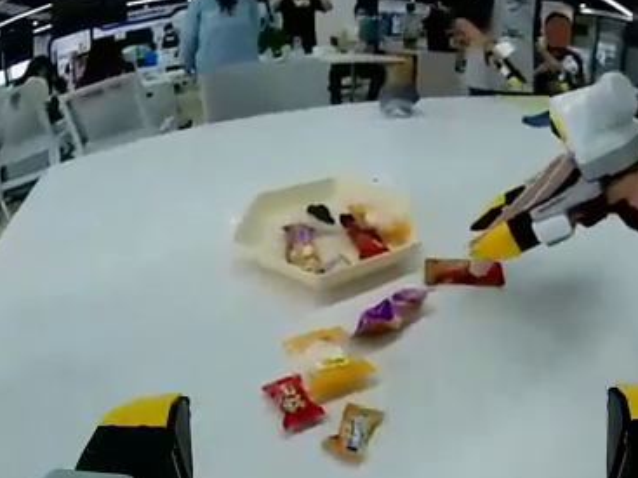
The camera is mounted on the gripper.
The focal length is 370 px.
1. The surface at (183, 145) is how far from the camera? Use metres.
0.822 m.
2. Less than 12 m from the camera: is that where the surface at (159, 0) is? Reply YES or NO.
YES.
